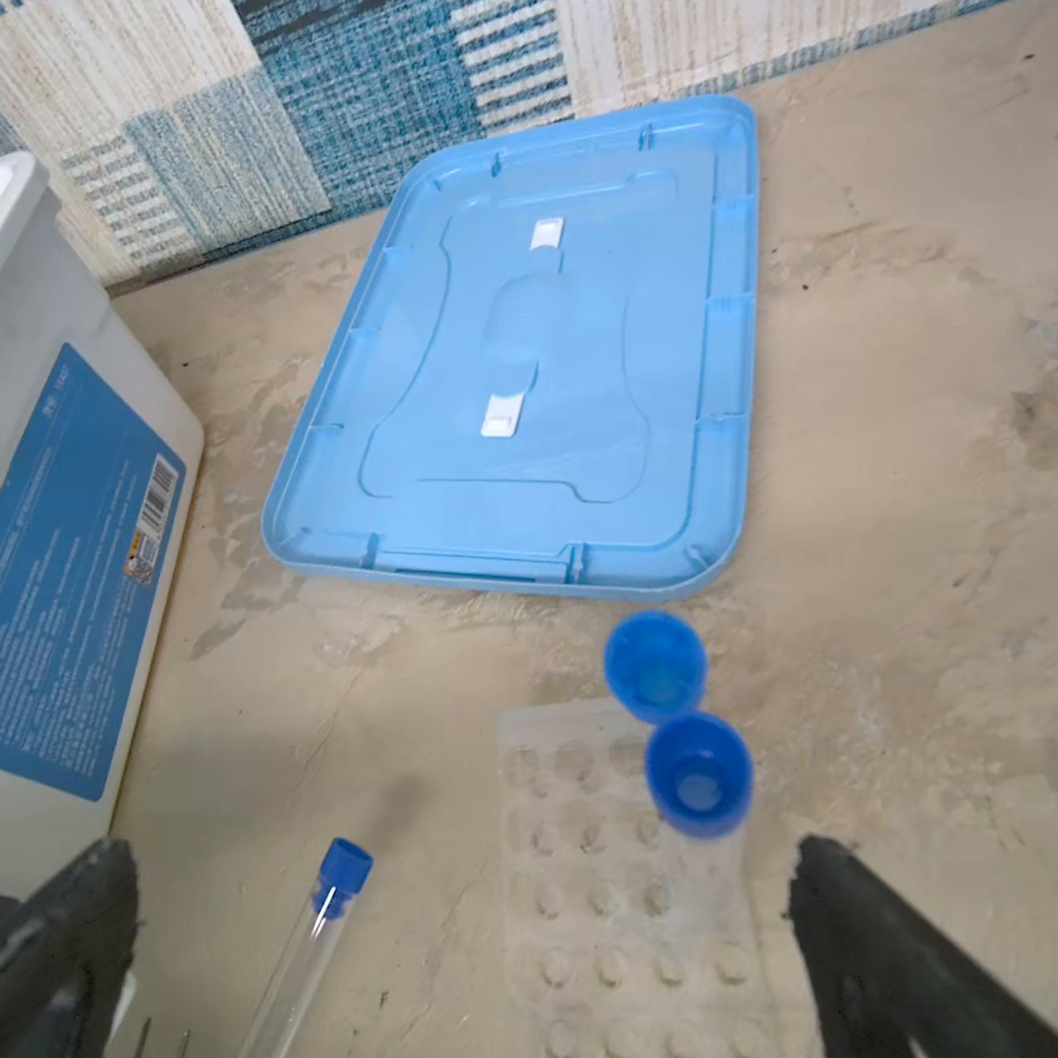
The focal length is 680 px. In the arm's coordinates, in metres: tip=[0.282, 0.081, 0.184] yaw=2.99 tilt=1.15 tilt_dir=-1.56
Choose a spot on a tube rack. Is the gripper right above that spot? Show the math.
Tube rack: pixel (616, 958)
Where the gripper would land: (633, 985)
Offset right in the image ≈ -0.005 m
Offset up in the image ≈ 0.007 m
Image right, in the arm's axes = (cos(yaw), sin(yaw)) = (cos(2.99), sin(2.99)) = (-0.989, 0.151)
Image up, in the arm's axes = (-sin(yaw), cos(yaw)) = (-0.151, -0.989)
Move = offset right · image right + offset up · image up = -0.005 · (-0.989, 0.151) + 0.007 · (-0.151, -0.989) = (0.004, -0.008) m
Goal = tip + move = (0.282, 0.081) + (0.004, -0.008) = (0.286, 0.073) m
Length of the move = √(0.004² + (-0.008)²) = 0.009 m
Lined up (within 0.02 m)? 0.009 < 0.02, so yes
